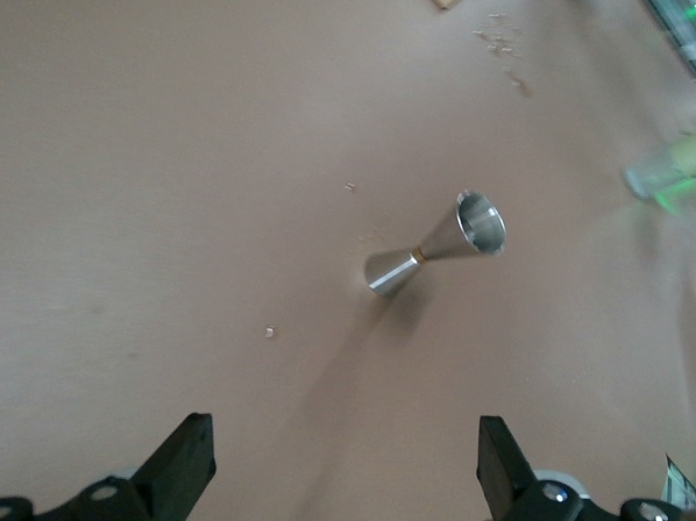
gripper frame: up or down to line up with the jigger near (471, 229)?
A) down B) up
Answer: B
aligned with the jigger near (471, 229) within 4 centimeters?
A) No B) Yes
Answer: A
